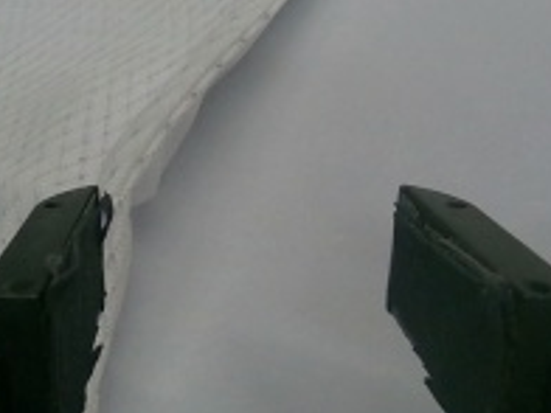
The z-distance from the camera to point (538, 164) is 18cm.
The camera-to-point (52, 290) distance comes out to 7cm.
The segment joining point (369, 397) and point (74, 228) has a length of 10cm.
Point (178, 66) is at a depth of 20cm.
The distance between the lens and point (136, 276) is 17cm.
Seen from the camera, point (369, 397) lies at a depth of 15cm.
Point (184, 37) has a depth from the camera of 21cm.
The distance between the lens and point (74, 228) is 8cm.
